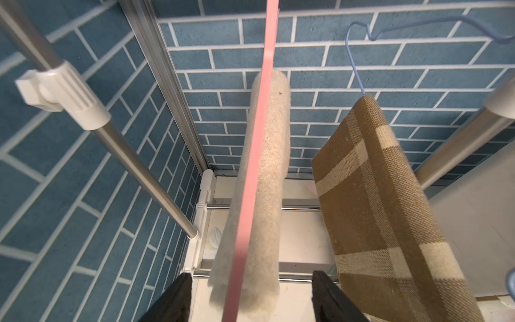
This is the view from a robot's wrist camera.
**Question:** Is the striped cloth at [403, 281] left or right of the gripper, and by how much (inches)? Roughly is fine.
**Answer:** 7 inches right

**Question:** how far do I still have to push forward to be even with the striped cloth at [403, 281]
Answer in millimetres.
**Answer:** 65 millimetres

